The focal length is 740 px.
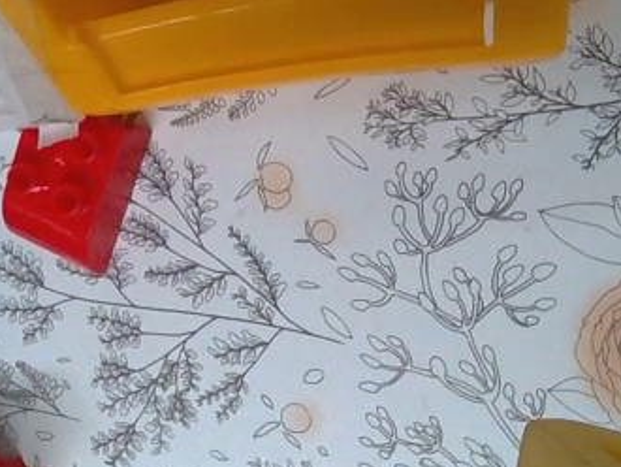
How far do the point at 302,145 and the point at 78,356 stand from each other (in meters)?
0.100

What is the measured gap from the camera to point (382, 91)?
199 mm

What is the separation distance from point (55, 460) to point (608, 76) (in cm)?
20.1

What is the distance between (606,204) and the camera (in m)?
0.190

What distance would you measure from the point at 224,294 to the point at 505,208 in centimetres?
8.2

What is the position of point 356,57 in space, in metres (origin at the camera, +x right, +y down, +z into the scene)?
(0.010, -0.040, 0.166)

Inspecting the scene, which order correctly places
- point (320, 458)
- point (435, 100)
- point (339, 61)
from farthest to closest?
point (320, 458) → point (435, 100) → point (339, 61)

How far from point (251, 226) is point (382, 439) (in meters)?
0.070

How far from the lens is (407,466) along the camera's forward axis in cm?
21.1

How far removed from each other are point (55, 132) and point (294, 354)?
93 mm

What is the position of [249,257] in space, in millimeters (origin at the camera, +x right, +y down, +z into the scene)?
(-18, 7, 214)

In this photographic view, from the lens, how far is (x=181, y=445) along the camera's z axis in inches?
8.94

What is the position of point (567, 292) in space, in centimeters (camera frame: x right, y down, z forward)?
(6.5, 1.5, 19.5)

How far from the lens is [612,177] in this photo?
0.189m

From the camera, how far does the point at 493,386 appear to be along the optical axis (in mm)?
202

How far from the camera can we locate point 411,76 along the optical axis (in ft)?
0.647

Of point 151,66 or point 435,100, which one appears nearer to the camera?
point 151,66

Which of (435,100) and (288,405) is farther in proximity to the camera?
(288,405)

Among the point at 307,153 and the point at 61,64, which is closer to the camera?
the point at 61,64

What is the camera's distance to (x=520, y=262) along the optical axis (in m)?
0.197

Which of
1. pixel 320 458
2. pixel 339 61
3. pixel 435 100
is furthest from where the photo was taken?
pixel 320 458

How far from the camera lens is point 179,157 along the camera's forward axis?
0.708ft
